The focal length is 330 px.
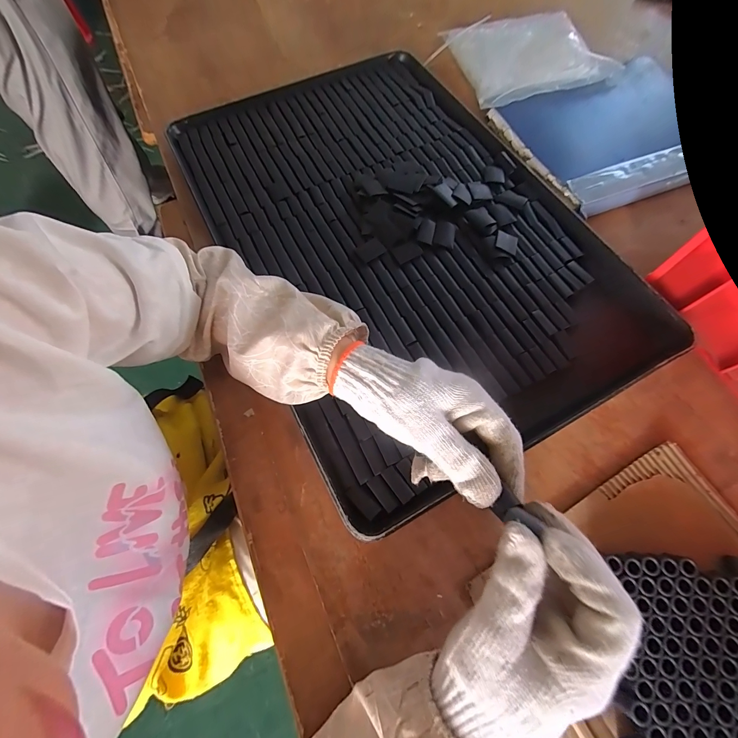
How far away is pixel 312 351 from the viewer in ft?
0.81

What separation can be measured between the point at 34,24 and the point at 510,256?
3.121ft

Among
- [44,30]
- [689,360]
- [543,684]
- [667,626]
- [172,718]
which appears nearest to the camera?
[543,684]

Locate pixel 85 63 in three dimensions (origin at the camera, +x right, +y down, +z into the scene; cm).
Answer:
(-57.3, -61.7, 66.0)

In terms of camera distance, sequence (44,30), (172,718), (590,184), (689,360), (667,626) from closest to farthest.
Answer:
1. (667,626)
2. (689,360)
3. (590,184)
4. (44,30)
5. (172,718)

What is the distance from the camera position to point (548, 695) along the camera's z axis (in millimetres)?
159

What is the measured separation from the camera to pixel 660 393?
333 millimetres

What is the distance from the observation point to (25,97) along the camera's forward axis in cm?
66.6

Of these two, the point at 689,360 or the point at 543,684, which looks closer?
the point at 543,684

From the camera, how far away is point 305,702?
0.26 meters

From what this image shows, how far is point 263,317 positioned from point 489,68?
53.9cm

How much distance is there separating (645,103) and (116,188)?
117.7 cm

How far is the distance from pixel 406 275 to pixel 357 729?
38.5 centimetres

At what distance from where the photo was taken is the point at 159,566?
0.772ft

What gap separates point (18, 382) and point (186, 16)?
780 mm

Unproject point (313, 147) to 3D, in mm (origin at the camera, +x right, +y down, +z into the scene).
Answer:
(-76, -302, 446)

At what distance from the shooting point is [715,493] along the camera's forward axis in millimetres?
296

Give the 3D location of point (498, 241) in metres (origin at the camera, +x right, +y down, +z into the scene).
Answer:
(0.150, -0.148, 0.379)

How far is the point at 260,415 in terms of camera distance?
34.3cm

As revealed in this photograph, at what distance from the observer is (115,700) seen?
0.635ft

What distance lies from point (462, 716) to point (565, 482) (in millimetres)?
202

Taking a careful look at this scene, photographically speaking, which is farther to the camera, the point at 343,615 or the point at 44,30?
the point at 44,30

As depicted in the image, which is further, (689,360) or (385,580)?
(689,360)
